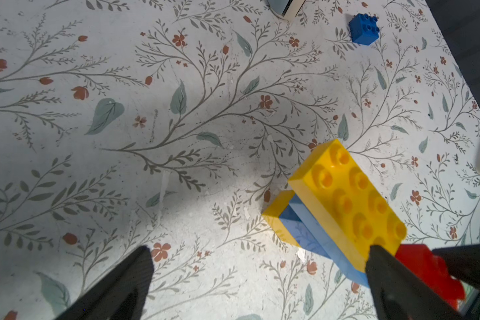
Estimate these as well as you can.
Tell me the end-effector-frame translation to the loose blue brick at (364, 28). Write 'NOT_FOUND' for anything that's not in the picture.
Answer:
14.8 cm right, then 6.5 cm up, then 27.4 cm forward
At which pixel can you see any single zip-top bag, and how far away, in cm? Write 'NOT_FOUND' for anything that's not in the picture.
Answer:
NOT_FOUND
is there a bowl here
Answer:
no
